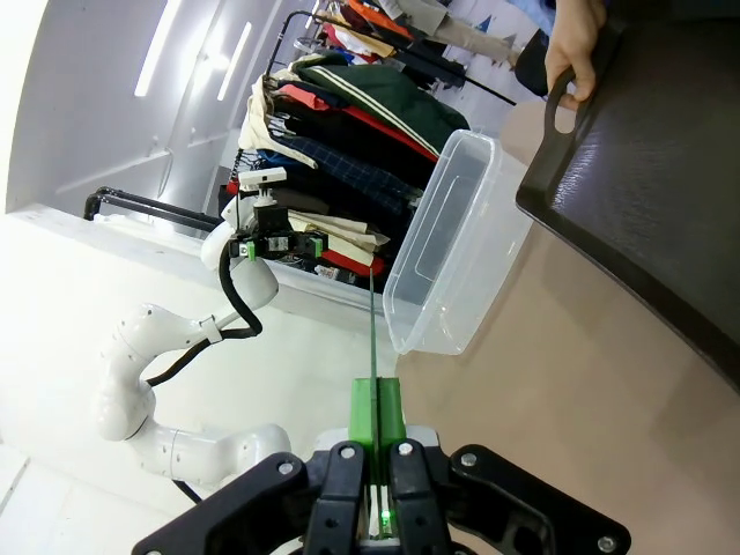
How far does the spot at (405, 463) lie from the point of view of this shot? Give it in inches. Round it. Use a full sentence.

The camera is separated from the spot at (405, 463) by 4 inches.

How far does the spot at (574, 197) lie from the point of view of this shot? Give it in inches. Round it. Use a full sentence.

The camera is separated from the spot at (574, 197) by 15 inches.

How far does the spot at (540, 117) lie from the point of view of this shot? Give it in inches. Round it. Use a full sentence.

The camera is separated from the spot at (540, 117) by 23 inches.

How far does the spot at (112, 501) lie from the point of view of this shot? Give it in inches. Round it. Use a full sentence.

The camera is separated from the spot at (112, 501) by 89 inches.

